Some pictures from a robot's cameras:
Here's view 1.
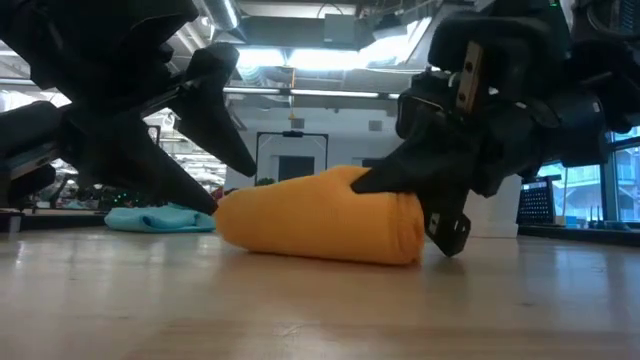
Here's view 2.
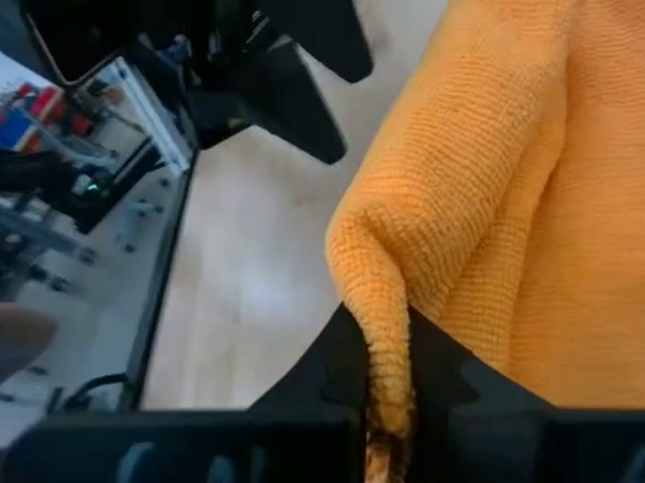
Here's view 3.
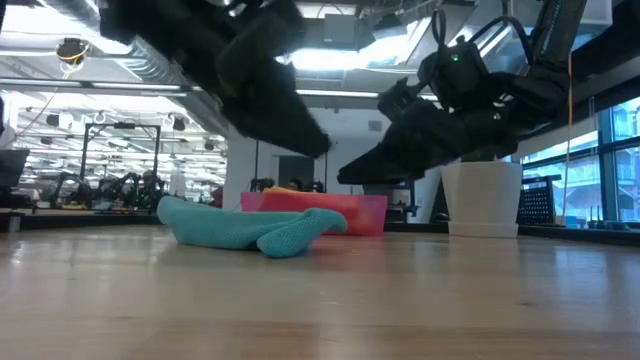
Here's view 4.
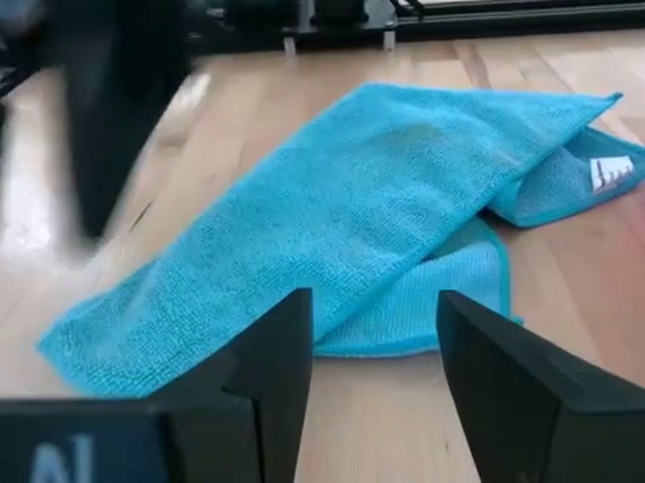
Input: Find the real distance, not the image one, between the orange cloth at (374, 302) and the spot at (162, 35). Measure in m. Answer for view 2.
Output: 0.171 meters.
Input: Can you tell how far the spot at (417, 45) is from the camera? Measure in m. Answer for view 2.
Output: 0.251 meters.
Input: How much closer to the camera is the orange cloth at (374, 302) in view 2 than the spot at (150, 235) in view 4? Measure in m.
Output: 0.187 meters.
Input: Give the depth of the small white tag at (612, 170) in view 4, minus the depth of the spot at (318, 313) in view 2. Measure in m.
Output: 0.055 meters.
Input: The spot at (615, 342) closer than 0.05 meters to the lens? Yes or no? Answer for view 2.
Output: No.
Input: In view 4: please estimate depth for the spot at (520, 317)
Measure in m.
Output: 0.197 meters.
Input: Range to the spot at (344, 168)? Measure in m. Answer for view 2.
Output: 0.240 meters.
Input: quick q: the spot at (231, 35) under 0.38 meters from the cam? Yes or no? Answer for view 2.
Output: Yes.
